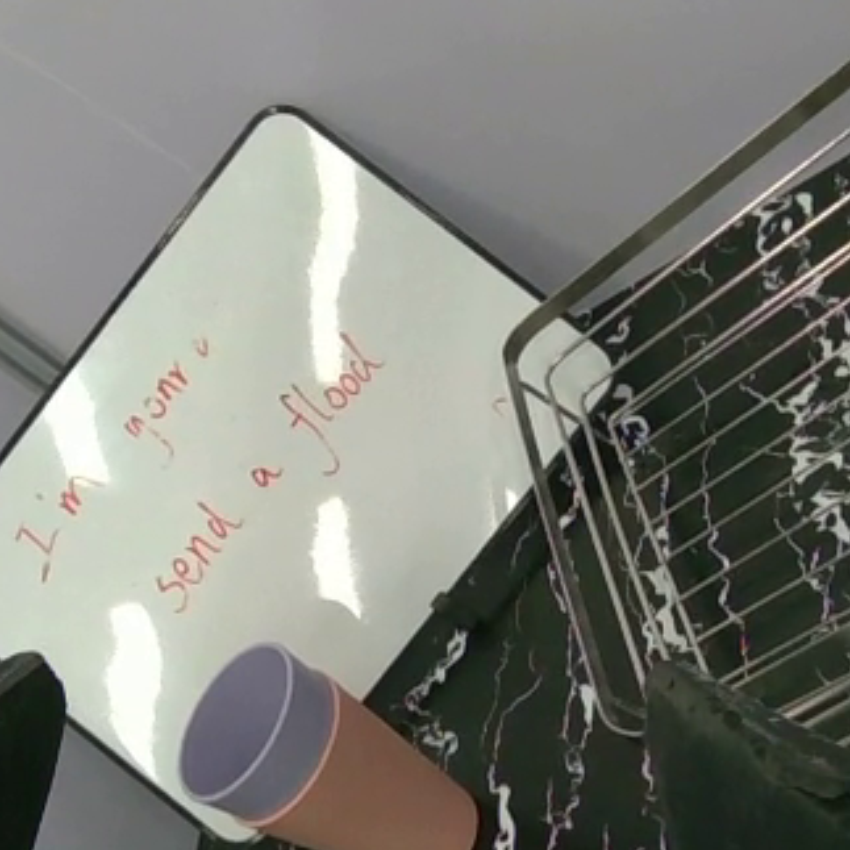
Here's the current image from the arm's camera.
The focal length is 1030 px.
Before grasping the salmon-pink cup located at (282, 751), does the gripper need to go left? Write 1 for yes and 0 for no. 1
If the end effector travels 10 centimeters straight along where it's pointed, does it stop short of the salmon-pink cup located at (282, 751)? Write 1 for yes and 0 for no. 1
